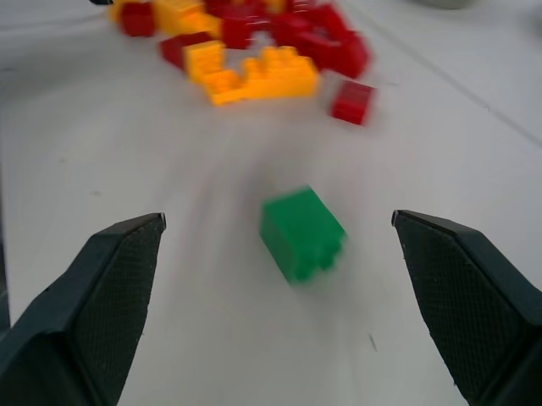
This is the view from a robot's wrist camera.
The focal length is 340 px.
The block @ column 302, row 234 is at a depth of 16.8 cm.
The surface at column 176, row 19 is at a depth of 31.2 cm.
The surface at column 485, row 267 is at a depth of 6.6 cm.
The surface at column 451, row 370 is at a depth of 7.4 cm.
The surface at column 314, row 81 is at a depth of 29.1 cm.
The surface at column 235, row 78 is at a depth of 28.3 cm.
